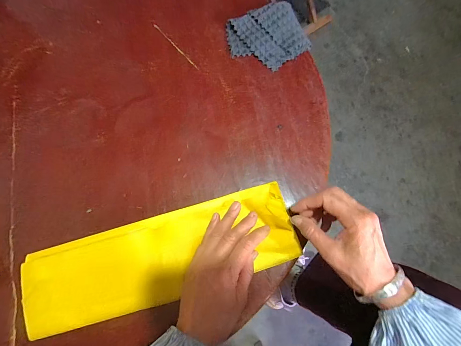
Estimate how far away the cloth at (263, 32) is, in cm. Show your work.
Edge pixels: (231, 55), (298, 21)
Real size: about 13.4 cm
Size in pixels = sqrt((298 - 231)^2 + (55 - 21)^2) = 75 px
Focal length: about 260 px
Distance from the camera = focal length * real size / size in pixels = 260 * 13.4 / 75 = 46.5 cm
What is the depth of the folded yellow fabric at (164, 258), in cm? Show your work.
Edge pixels: (20, 302), (289, 221)
Real size: about 36.8 cm
Size in pixels = sqrt((289 - 20)^2 + (302 - 221)^2) = 281 px
Distance from the camera = focal length * real size / size in pixels = 260 * 36.8 / 281 = 34.0 cm
